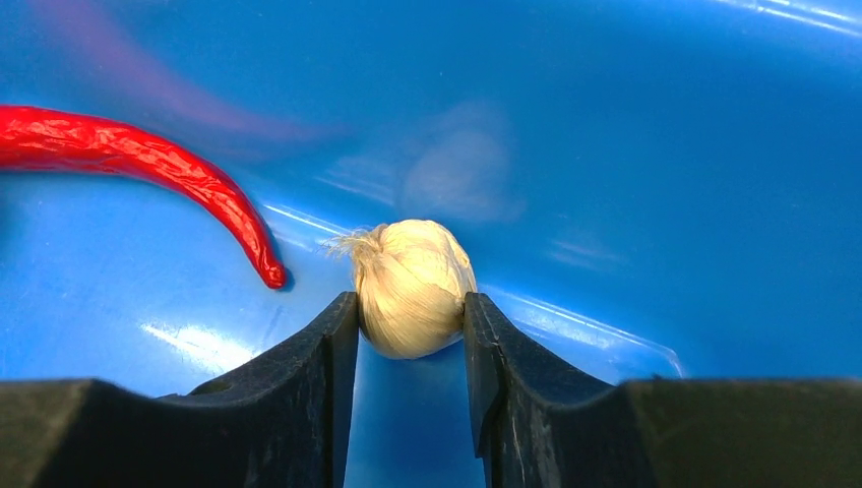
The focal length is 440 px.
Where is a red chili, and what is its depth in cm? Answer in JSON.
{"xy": [52, 141], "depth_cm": 16.8}
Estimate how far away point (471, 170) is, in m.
0.126
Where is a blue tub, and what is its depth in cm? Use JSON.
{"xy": [620, 136], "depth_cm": 9.7}
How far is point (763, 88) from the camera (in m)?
0.078
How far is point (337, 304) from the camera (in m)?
0.130
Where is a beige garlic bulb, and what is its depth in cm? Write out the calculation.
Pixel: (414, 280)
Opposite edges: (396, 222), (432, 353)
Size in the image = √((432 − 396)² + (353 − 222)²) = 136 px
Real size ≈ 4.4 cm
Distance from the camera = focal length × real size / size in the image = 440 × 4.4 / 136 = 14.2 cm
